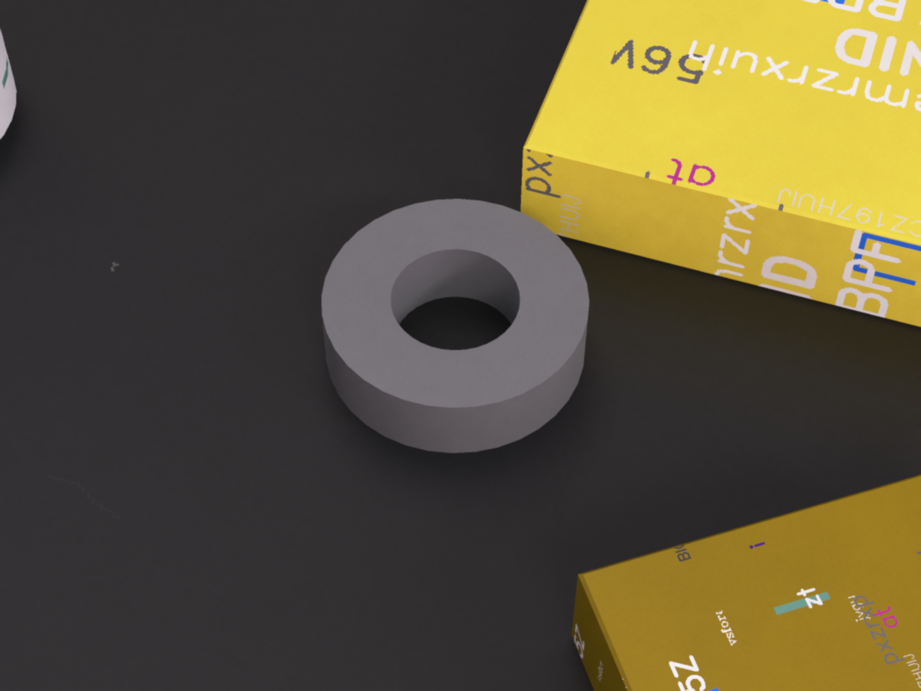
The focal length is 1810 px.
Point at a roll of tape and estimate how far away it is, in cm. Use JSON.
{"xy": [455, 382], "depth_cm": 43.2}
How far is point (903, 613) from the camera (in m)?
0.383
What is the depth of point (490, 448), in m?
0.443
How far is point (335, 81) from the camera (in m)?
0.520
